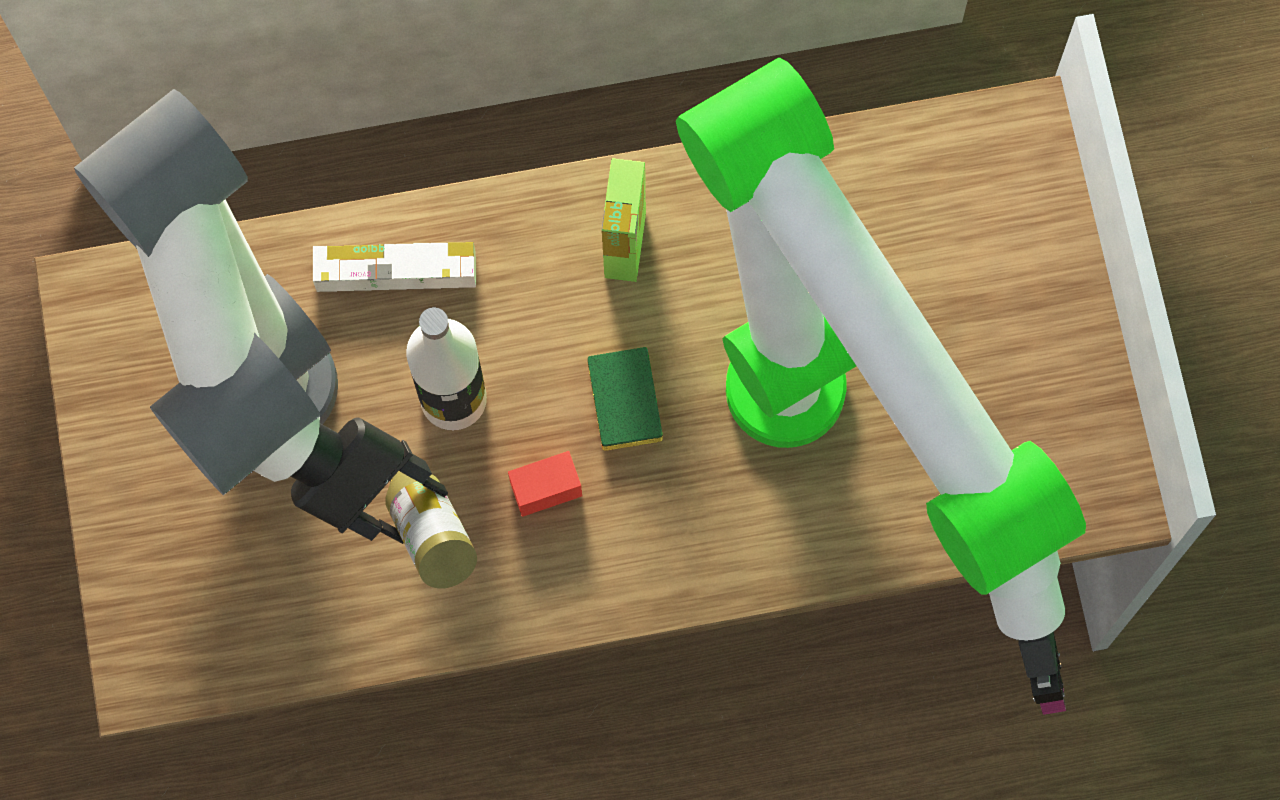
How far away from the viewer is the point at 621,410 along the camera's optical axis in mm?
3285

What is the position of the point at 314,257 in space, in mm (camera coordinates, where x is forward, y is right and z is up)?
(3319, -371, 162)

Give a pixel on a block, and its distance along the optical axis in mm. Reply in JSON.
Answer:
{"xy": [545, 483], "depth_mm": 3235}

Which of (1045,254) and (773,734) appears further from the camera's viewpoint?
(773,734)

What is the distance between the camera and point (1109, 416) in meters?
3.306

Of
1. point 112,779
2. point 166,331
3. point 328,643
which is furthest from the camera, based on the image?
point 112,779

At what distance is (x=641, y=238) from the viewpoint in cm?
334.0

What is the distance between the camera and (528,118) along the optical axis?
4086mm

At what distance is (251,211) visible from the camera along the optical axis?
405.3 cm

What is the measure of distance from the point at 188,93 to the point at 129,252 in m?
0.539

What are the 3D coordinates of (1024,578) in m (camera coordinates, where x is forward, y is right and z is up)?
(2.758, 0.364, -0.169)

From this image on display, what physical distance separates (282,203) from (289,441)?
1340 millimetres

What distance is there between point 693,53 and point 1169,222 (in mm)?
701

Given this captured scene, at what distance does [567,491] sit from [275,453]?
0.550 meters

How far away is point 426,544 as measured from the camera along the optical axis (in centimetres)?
284.8

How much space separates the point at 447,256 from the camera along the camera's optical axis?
3.319 m

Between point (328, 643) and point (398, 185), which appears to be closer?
point (328, 643)

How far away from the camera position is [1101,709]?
3.860 metres
